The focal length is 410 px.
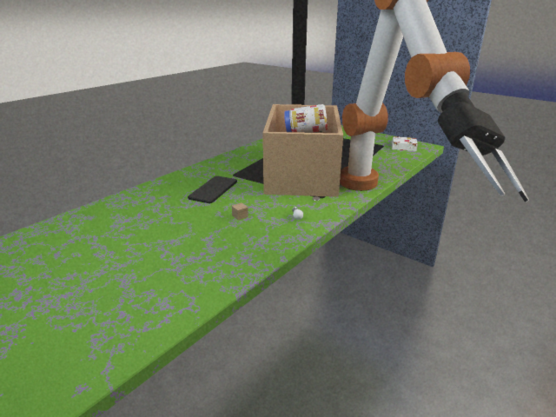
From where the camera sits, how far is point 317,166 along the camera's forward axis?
41.96 inches

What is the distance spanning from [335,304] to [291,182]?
72.6 cm

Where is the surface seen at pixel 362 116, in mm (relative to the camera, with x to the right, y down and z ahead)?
(214, -231, 1045)

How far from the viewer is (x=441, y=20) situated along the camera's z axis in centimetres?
147.0

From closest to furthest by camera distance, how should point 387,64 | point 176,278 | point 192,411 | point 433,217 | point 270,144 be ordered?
point 176,278 < point 387,64 < point 270,144 < point 192,411 < point 433,217

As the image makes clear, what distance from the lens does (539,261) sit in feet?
6.21

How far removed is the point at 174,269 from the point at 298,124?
570 mm

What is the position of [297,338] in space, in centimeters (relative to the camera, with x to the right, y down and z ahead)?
(6.9, 46.1, 147.0)

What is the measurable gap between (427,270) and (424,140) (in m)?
0.58

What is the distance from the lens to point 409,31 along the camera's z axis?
2.716 ft

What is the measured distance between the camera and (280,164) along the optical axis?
3.514ft

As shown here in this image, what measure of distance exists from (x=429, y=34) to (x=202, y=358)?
1161 mm

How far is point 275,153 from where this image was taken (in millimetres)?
1058

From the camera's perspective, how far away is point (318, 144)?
1.04 meters

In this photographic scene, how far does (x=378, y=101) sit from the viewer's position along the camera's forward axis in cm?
102.5

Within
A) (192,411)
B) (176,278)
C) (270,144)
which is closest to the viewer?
(176,278)

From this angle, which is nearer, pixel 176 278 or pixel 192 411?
pixel 176 278

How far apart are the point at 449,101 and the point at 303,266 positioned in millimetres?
1200

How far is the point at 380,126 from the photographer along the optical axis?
107.4 centimetres

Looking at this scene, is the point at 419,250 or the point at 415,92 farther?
the point at 419,250

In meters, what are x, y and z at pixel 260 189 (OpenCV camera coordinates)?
(-0.049, -0.052, 1.142)

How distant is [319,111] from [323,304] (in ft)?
2.64
